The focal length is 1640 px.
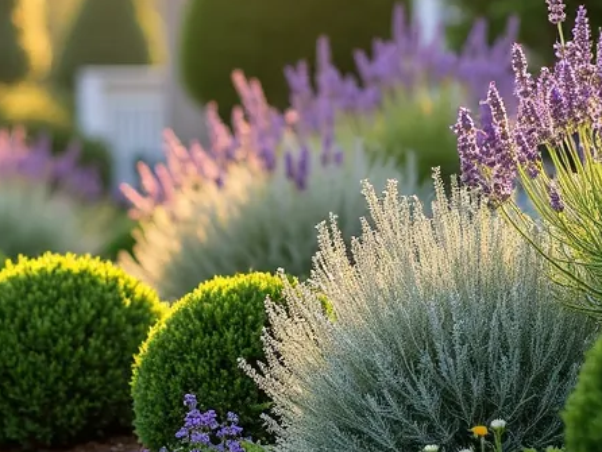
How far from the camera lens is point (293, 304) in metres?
4.96

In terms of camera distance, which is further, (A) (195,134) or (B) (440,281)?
(A) (195,134)

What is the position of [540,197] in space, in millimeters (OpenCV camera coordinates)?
(707, -85, 4886)

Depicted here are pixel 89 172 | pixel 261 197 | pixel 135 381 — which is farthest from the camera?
pixel 89 172

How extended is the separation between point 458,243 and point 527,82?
0.53 metres

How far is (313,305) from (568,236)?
80 cm

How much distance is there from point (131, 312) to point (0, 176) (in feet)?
20.1

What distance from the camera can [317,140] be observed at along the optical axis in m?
8.39

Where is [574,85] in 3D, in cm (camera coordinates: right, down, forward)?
(78, -40, 473)

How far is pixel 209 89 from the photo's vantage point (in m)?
13.9

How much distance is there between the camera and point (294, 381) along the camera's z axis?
4.89 m

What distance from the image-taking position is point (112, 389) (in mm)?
6289

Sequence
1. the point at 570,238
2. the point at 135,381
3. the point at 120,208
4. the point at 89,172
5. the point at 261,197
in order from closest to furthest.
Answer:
the point at 570,238, the point at 135,381, the point at 261,197, the point at 89,172, the point at 120,208

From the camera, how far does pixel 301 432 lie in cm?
484

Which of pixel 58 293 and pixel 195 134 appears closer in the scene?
pixel 58 293

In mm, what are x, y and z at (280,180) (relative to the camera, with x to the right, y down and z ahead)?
(-98, -214, 7642)

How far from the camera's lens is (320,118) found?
27.9 feet

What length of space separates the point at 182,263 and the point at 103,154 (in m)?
12.7

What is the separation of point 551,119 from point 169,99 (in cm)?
1256

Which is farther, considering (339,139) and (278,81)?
(278,81)

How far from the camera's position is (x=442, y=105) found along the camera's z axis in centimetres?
885

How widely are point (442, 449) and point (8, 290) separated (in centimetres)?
217

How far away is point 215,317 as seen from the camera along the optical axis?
220 inches
